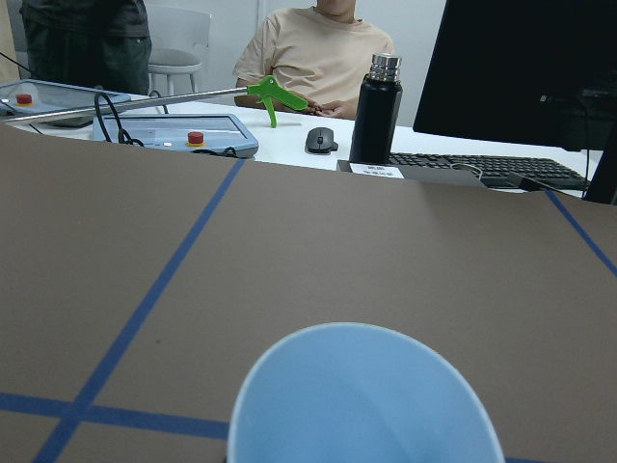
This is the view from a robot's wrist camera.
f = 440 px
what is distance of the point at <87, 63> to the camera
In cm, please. 141.2
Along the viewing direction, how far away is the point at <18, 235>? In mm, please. 370
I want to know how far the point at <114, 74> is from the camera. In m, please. 1.438
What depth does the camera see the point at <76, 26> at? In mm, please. 1349
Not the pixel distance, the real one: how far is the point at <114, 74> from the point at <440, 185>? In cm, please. 125.7
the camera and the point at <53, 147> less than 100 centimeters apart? Yes.
